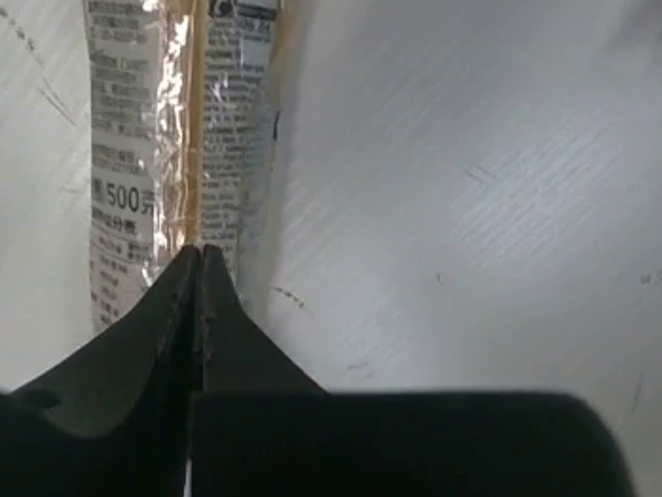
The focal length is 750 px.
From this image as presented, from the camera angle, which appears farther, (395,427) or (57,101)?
(57,101)

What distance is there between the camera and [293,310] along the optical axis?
269 mm

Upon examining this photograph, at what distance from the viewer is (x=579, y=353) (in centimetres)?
27.4

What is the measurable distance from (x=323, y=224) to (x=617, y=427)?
128mm

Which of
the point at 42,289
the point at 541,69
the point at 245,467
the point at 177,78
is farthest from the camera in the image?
the point at 42,289

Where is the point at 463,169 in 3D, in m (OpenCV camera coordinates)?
(0.042, -0.026, 0.247)

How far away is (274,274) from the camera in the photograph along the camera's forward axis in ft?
0.865

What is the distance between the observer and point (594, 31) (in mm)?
229

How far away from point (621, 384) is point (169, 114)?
183mm

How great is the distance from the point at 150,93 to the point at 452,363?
0.146 metres

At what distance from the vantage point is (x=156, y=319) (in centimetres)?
10.1

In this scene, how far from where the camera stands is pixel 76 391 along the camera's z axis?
7.5cm

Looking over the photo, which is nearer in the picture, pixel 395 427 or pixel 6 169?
pixel 395 427

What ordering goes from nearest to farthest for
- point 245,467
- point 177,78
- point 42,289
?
point 245,467 → point 177,78 → point 42,289

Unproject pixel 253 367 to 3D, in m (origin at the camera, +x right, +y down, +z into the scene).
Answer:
(-0.009, 0.013, 0.086)

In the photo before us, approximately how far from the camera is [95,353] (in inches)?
3.48

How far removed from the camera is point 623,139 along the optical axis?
24.2 centimetres

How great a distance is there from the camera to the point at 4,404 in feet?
0.113

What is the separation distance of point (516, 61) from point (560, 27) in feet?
0.051

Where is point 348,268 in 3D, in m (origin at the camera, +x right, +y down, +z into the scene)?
(0.005, 0.006, 0.262)

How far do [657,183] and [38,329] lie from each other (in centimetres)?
22.0

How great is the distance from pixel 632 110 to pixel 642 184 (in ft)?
0.081

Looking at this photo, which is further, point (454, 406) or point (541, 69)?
point (541, 69)
